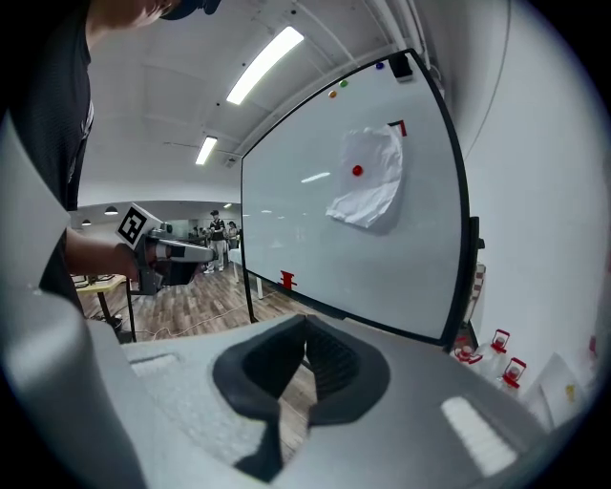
- For this image, determine the depth of the paper @ (368,186). [inches] Number only.
= 14.8
- How far is pixel (367,116) from where the picture was taken? [inches] Number only.
= 13.6
- Find the distance between pixel (408,304) and the camera. [inches] Number only.
= 12.8
- how far the paper @ (368,186) from pixel (399,201)
[inches] Number only.
= 3.8
